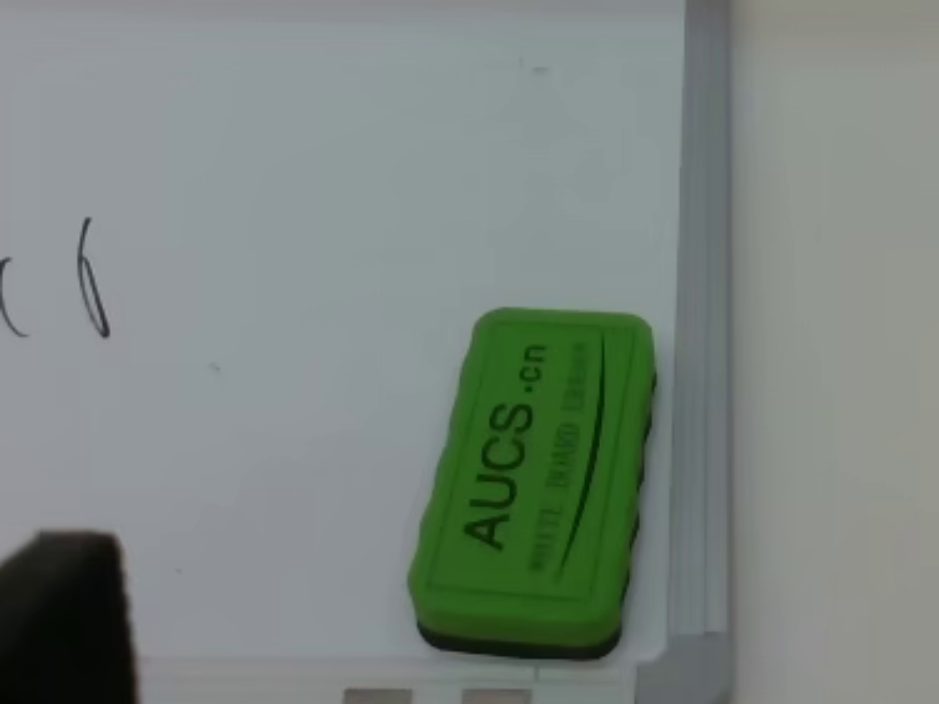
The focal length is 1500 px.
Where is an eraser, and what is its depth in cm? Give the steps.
Pixel: (538, 473)
Endpoints: (439, 468), (637, 494)
Apparent size = √((637 - 439)² + (494 - 468)²) = 200 px
Actual size ≈ 5.7 cm
Distance from the camera = focal length × actual size / apparent size = 1500 × 5.7 / 200 = 42.8 cm
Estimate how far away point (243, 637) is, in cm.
42.5
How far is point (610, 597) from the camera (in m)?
0.396
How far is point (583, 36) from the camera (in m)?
0.599
